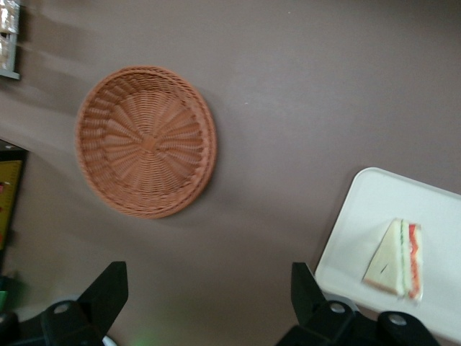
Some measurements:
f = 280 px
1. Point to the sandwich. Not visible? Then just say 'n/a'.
(397,259)
